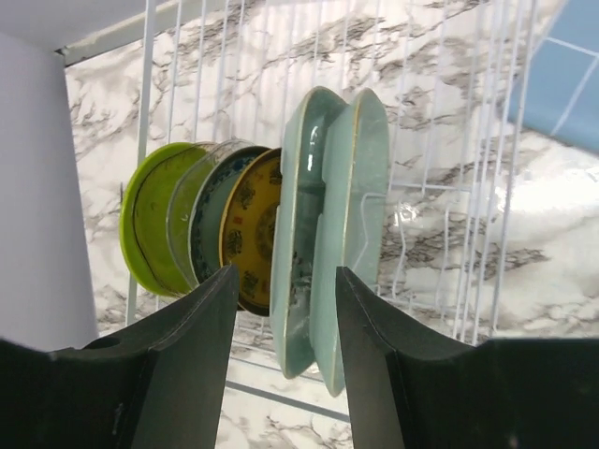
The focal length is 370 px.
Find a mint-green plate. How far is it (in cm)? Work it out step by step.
Pixel: (321, 107)
Edge pixels: (283, 373), (319, 87)
Size in pixels = √((319 − 283)² + (373 − 87)²) = 288 px
True size ≈ 19.3 cm
Distance from the camera = focal length × true size ÷ size in pixels = 370 × 19.3 ÷ 288 = 24.8 cm
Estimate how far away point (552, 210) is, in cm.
32.4
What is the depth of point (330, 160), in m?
0.249
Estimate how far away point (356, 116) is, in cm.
23.0
